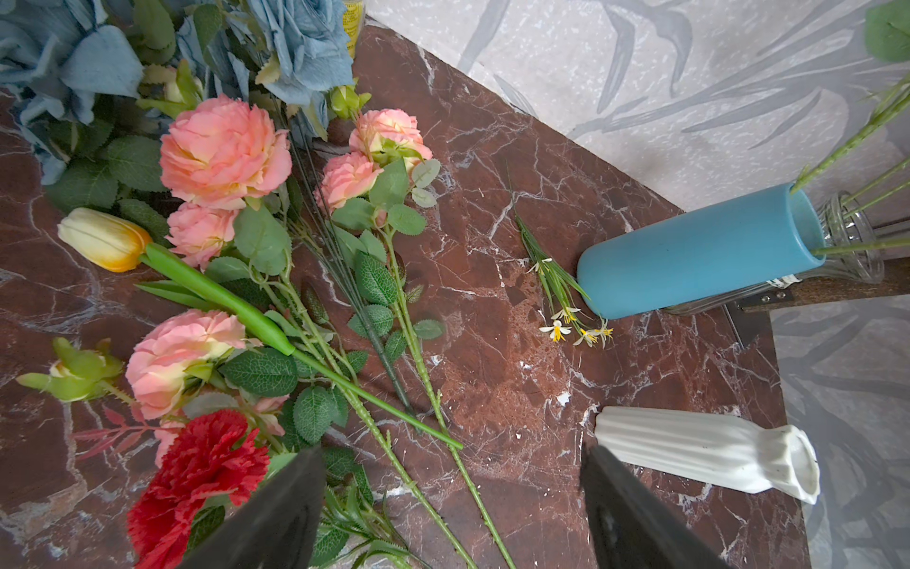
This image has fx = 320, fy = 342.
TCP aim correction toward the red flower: left 127 millimeters / down 66 millimeters
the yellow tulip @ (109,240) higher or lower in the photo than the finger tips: higher
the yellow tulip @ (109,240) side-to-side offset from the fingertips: left 223 millimeters
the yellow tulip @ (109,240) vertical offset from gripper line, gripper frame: up 18 millimeters
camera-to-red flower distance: 163 millimeters
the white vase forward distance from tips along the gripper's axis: 127 millimeters
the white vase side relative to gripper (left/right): right
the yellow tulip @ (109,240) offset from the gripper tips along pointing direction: 134 millimeters
